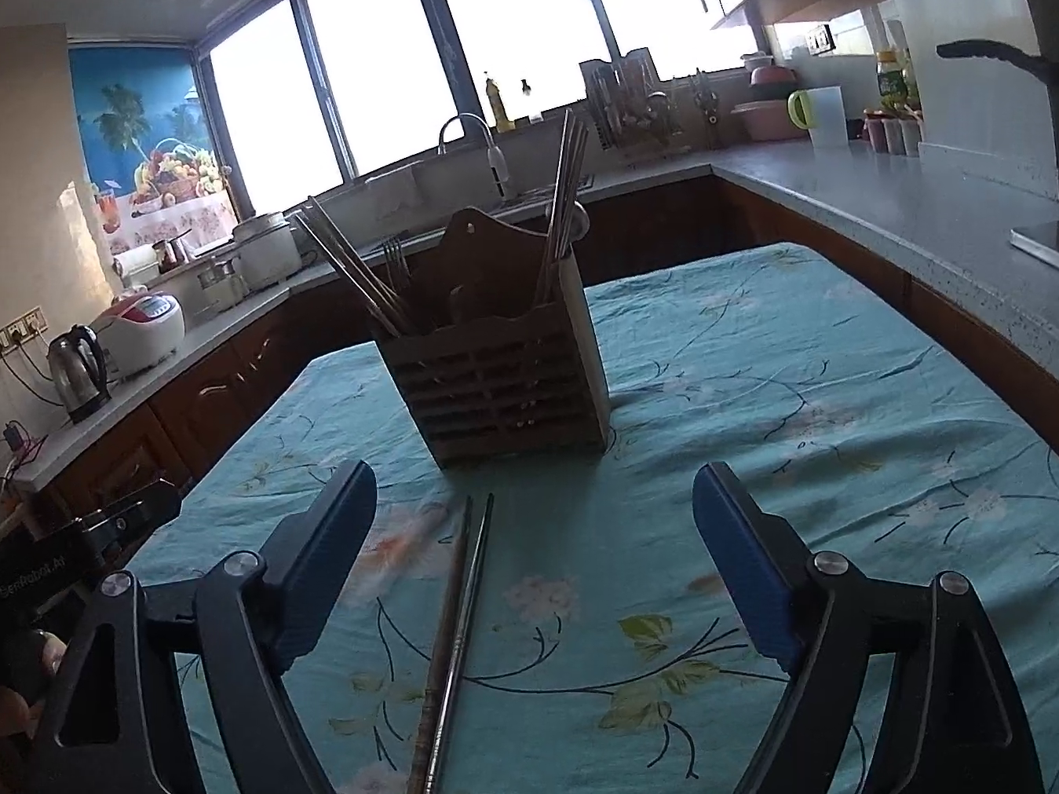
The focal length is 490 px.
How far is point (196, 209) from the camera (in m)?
1.86
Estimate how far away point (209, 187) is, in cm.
195.2
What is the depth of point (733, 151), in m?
1.34
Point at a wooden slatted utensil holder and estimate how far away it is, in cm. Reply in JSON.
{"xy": [509, 378], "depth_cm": 33.2}
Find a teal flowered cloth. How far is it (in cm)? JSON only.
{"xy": [618, 687], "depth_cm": 17.0}
